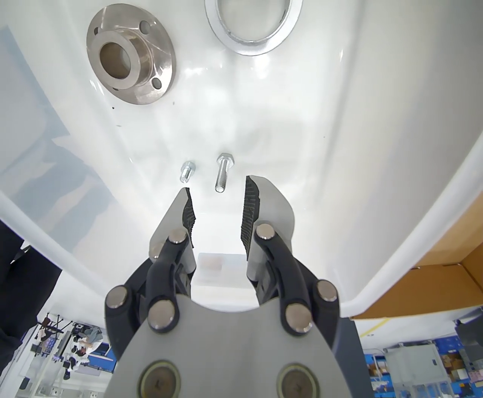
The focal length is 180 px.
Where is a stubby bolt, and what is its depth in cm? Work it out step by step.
Position in the image: (188, 167)
Opposite edges: (180, 180), (192, 162)
Apparent size = sqrt((192 - 180)^2 + (180 - 162)^2) = 22 px
Real size ≈ 2.0 cm
Distance = focal length * real size / apparent size = 180 * 2.0 / 22 = 16.4 cm
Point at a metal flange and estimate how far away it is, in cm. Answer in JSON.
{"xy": [129, 47], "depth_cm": 9.2}
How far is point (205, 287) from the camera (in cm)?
15.0
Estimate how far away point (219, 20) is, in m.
0.091
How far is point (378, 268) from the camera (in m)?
0.093
